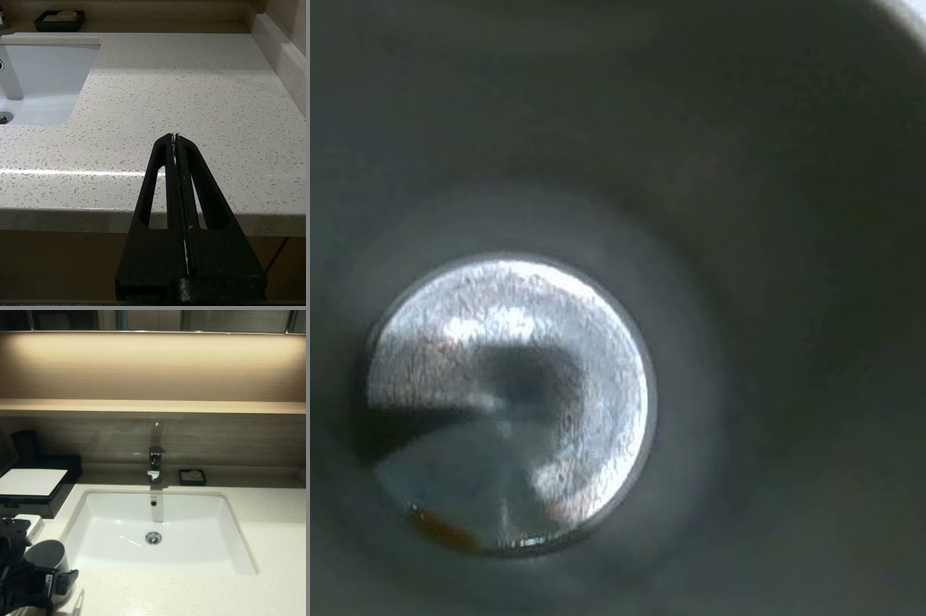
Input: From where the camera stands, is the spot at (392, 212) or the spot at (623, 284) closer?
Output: spot at (392, 212)
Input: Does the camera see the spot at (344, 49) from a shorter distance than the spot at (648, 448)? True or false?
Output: True
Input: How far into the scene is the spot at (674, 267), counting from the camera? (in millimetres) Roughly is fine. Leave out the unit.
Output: 154
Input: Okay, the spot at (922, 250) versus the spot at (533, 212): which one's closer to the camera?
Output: spot at (922, 250)
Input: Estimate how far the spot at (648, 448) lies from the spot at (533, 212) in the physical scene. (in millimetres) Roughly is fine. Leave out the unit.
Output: 50
